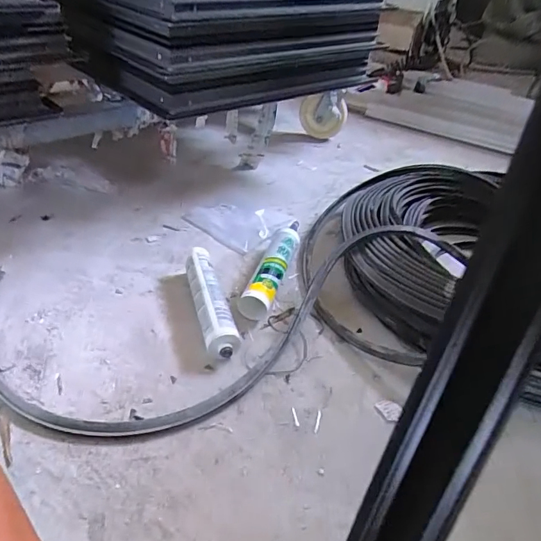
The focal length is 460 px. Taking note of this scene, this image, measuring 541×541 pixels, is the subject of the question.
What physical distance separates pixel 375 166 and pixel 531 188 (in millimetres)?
1266

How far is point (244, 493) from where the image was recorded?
509 millimetres

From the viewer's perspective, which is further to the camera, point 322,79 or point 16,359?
point 322,79

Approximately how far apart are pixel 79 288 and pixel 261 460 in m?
0.432

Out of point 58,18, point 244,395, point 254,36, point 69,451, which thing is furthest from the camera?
point 254,36

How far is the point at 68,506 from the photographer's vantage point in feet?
1.589

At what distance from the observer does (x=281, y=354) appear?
2.175 ft

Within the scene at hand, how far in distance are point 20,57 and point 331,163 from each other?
0.783 m

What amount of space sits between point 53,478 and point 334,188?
870mm

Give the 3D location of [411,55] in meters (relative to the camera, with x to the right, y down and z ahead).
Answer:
(0.642, -0.982, 2.091)

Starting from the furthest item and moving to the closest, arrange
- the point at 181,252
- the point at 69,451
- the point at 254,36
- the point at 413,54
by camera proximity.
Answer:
1. the point at 413,54
2. the point at 181,252
3. the point at 254,36
4. the point at 69,451

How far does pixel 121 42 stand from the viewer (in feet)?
2.700

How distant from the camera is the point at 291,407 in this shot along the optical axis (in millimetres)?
604

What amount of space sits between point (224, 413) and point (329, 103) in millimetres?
991

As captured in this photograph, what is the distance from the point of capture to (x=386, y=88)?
181.9 centimetres

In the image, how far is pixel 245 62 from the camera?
32.62 inches

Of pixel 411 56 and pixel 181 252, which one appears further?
pixel 411 56

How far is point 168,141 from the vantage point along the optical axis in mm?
1144

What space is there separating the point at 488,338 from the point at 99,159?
4.266ft

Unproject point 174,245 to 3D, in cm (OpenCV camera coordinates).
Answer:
(-18.7, -4.9, 89.4)

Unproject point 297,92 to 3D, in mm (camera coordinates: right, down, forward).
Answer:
(58, -378, 972)

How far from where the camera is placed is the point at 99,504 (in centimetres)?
48.8
